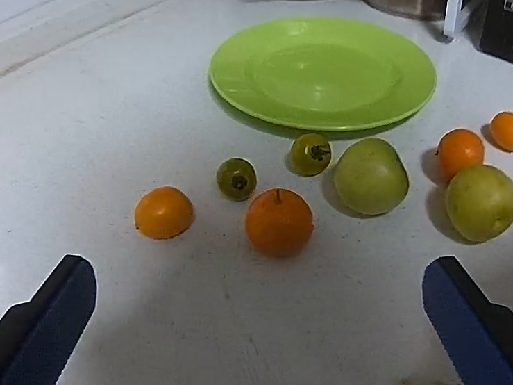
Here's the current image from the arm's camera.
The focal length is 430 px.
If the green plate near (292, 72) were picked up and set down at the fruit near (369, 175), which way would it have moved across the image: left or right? Right
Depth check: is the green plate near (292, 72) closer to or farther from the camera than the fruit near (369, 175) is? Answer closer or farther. Farther
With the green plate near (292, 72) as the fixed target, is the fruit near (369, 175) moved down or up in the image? Up
